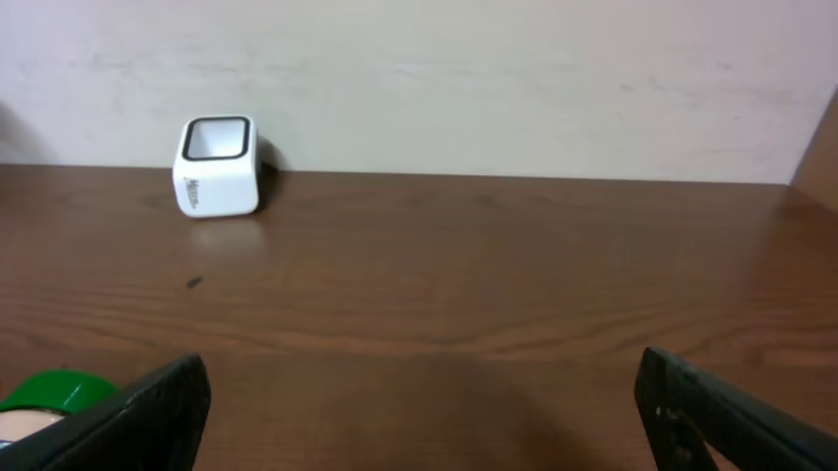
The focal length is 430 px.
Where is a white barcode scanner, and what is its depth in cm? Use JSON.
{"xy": [219, 168], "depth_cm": 46.8}
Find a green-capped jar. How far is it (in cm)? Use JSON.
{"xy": [46, 398], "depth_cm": 20.6}
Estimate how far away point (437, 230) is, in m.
0.473
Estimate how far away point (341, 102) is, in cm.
56.5
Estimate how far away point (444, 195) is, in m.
0.554
